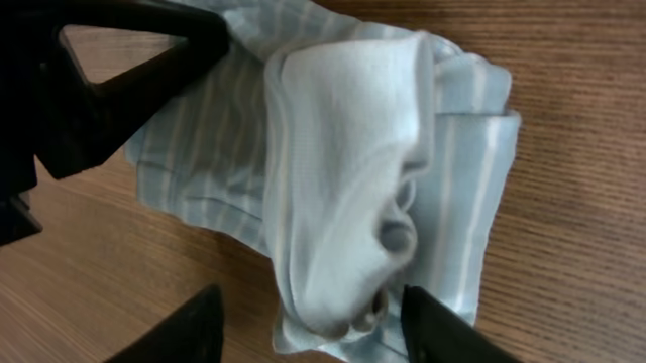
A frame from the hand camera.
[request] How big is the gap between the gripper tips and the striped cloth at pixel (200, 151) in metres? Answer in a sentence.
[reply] The striped cloth at pixel (200, 151) lies roughly 0.096 m from the fingertips.
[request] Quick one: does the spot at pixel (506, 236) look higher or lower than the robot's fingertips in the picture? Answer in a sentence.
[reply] In the picture, the spot at pixel (506, 236) appears higher than the robot's fingertips.
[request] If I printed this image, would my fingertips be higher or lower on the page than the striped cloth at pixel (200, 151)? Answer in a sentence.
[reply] The fingertips are lower in the image.
